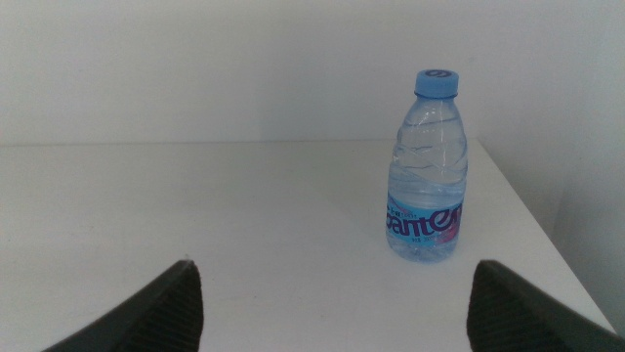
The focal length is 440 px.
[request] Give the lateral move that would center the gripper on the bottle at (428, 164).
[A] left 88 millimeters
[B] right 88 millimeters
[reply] [B] right 88 millimeters
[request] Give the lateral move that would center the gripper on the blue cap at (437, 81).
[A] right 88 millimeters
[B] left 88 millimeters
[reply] [A] right 88 millimeters
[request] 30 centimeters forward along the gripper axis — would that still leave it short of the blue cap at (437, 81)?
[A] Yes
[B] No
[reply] [B] No
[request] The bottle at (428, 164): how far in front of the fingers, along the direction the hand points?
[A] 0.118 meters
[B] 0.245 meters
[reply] [B] 0.245 meters
